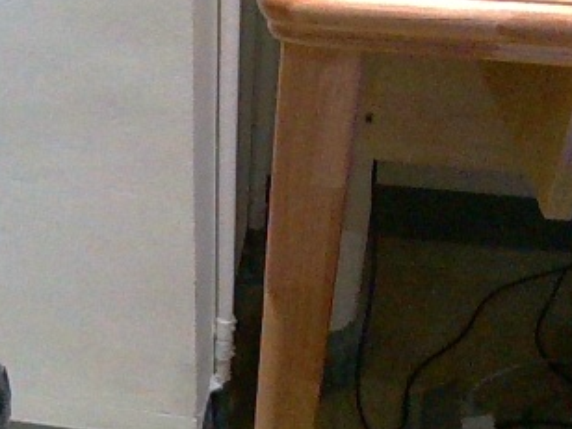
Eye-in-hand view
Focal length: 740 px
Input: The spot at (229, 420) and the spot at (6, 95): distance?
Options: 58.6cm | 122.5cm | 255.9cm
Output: 58.6cm
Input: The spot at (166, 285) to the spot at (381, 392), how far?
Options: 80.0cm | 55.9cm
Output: 55.9cm
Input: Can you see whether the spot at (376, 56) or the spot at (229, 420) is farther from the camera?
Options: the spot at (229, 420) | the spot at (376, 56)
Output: the spot at (229, 420)
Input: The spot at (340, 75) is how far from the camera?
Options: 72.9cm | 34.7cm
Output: 34.7cm
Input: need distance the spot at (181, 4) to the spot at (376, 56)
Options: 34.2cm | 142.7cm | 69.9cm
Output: 34.2cm
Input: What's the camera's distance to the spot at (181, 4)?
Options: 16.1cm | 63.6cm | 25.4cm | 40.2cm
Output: 63.6cm
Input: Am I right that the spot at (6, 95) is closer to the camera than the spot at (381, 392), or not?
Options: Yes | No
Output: Yes
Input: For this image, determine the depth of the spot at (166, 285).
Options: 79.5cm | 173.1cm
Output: 79.5cm
